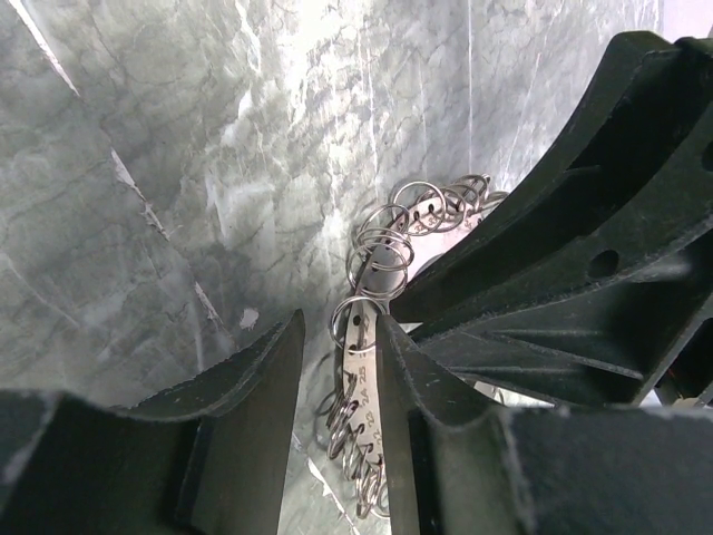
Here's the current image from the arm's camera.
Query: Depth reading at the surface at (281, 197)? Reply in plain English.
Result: The distance from the camera to the surface at (281, 197) comes out to 14.4 centimetres.
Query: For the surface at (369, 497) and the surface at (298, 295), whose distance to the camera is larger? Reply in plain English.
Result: Comparing how far the surface at (369, 497) and the surface at (298, 295) are from the camera, the farther is the surface at (369, 497).
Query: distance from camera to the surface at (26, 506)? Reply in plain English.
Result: The camera is separated from the surface at (26, 506) by 3.3 centimetres.
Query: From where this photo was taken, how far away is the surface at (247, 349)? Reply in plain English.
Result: The depth at the surface at (247, 349) is 10.6 centimetres.
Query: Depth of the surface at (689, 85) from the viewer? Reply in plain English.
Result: The distance from the camera to the surface at (689, 85) comes out to 11.6 centimetres.
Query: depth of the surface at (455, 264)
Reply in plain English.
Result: The surface at (455, 264) sits 15.5 centimetres from the camera.
